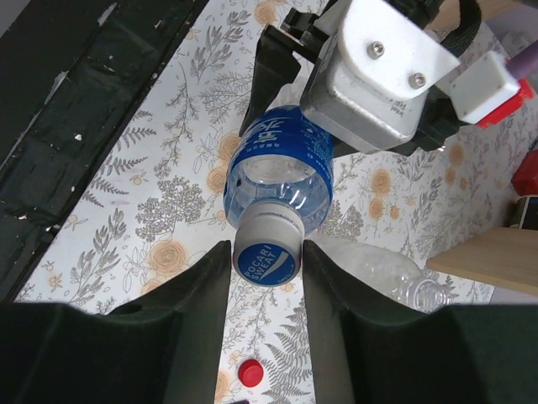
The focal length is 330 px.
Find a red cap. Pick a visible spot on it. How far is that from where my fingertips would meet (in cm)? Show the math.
Where the fingertips would meet: pixel (266, 248), depth ≈ 14.9 cm
Red cap: pixel (250, 370), depth ≈ 41.4 cm
Ahead = object depth - fingertip depth = 41.4 - 14.9 = 26.5 cm
Right of the fingertips ≈ -2.2 cm
Down from the fingertips ≈ 18.9 cm
Total distance = √(ahead² + right² + down²) = √(26.5² + (-2.2)² + 18.9²) = 32.6 cm
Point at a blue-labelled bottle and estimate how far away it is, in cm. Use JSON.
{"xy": [279, 180], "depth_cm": 16.9}
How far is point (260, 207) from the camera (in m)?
0.15
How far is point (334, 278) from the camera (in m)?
0.10
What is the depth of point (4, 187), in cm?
30.7
